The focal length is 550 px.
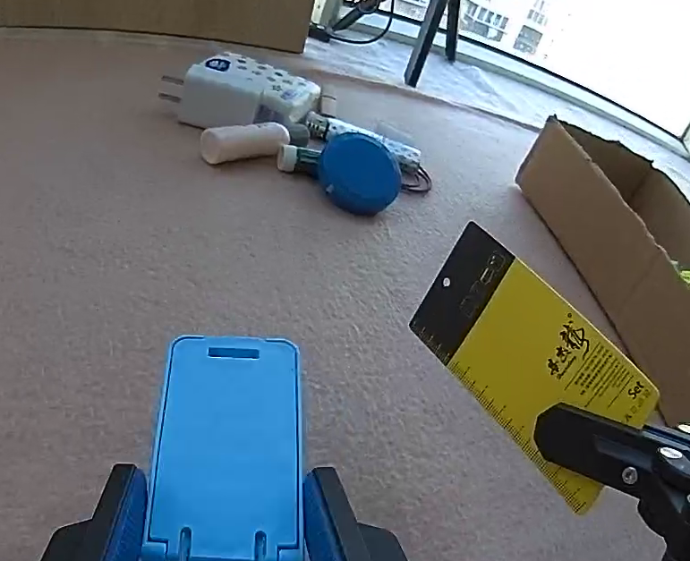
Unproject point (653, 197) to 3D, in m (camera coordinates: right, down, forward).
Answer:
(0.301, -0.084, 0.468)

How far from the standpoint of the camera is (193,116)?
1.041ft

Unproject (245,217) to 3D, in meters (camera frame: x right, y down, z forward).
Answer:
(-0.049, -0.032, 0.272)

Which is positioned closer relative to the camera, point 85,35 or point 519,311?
point 519,311

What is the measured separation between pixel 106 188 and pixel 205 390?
16.6 centimetres

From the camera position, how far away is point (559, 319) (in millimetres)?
171

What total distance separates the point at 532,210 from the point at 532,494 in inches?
9.93

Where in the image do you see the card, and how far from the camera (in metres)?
(535, 356), 0.175 metres

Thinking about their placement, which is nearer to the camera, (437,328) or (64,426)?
(64,426)

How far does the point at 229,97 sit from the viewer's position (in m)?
0.311

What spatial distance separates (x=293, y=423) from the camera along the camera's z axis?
128 millimetres

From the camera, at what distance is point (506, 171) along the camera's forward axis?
45.1cm

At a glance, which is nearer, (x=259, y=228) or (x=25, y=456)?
(x=25, y=456)

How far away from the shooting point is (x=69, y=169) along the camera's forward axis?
25.5 cm

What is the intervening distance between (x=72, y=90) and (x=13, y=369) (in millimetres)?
227

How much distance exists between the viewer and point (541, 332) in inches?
6.89

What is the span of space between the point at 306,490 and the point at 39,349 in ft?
0.400

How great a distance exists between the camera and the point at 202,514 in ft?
0.349

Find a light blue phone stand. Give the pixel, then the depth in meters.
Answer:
[226, 441], 0.120 meters
